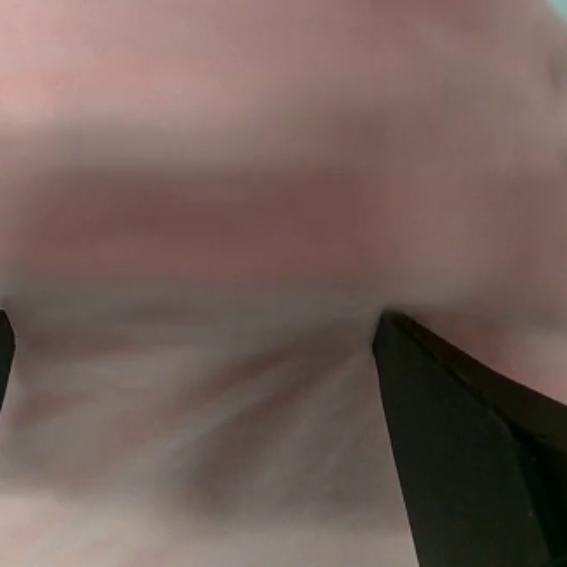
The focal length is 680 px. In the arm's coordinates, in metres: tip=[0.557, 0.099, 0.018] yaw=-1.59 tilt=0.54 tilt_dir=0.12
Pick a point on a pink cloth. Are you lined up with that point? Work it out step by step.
Pink cloth: at (195, 96)
Where the gripper would land: (193, 322)
Error right in the image ~ 0.001 m
Error up in the image ~ 0.049 m
Image right, in the arm's axes = (cos(yaw), sin(yaw)) = (cos(-1.59), sin(-1.59)) = (-0.019, -1.000)
Image up, in the arm's axes = (-sin(yaw), cos(yaw)) = (1.000, -0.019)
Move = error right * image right + error up * image up = 0.001 * (-0.019, -1.000) + 0.049 * (1.000, -0.019) = (0.049, -0.002) m
Target = tip + move = (0.557, 0.099) + (0.049, -0.002) = (0.606, 0.097) m
Distance to move = sqrt(0.049**2 + (-0.002)**2) = 0.049 m
Lined up (within 0.02 m)? 0.049 >= 0.02, so no
